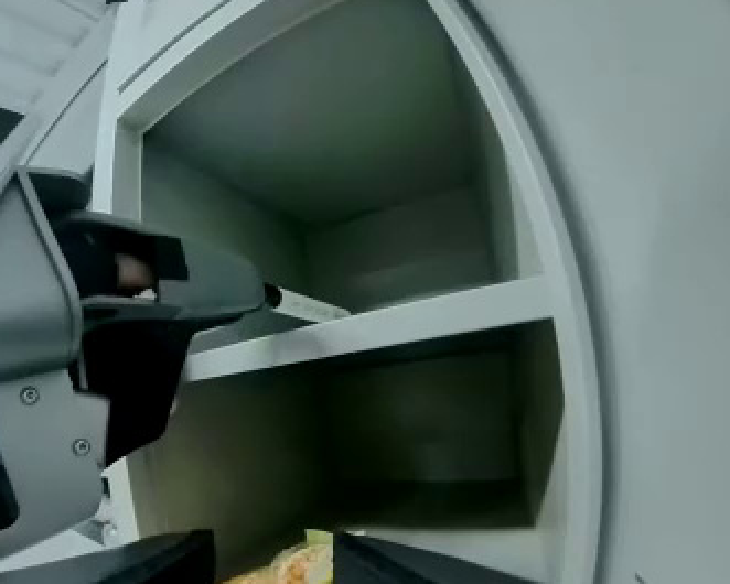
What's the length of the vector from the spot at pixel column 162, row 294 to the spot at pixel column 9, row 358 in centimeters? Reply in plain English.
Best guess: 6 cm.
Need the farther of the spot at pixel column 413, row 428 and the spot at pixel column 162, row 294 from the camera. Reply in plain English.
The more distant is the spot at pixel column 413, row 428.
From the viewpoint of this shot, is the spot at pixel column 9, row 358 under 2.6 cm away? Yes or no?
no
